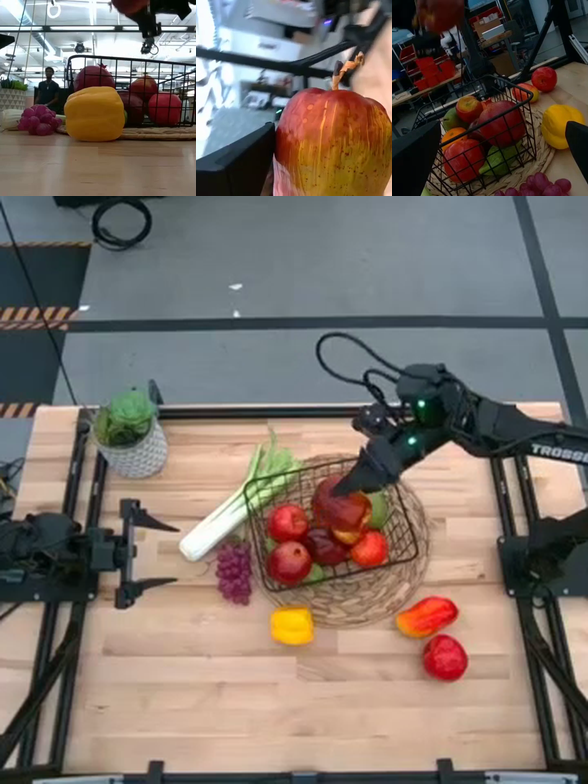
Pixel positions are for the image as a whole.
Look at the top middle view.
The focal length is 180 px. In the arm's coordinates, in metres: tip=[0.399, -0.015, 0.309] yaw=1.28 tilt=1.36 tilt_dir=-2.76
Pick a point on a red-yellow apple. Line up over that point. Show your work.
Red-yellow apple: pixel (332, 142)
Going straight down, the gripper lands at: (337, 128)
Error right in the image ~ 0.019 m (measured in the arm's xy plane; from this camera angle, the point appears left of the landing spot)
Error up in the image ~ -0.015 m
Image right, in the arm's axes = (cos(yaw), sin(yaw)) = (cos(1.28), sin(1.28)) = (0.287, 0.958)
Image up, in the arm's axes = (-sin(yaw), cos(yaw)) = (-0.958, 0.287)
Move = error right * image right + error up * image up = 0.019 * (0.287, 0.958) + (-0.015) * (-0.958, 0.287) = (0.020, 0.014) m
New position = tip + move = (0.399, -0.015) + (0.020, 0.014) = (0.419, -0.001) m
Distance to move = sqrt(0.020**2 + 0.014**2) = 0.024 m
Lined up to begin with (within 0.02 m)? 0.024 >= 0.02, so no
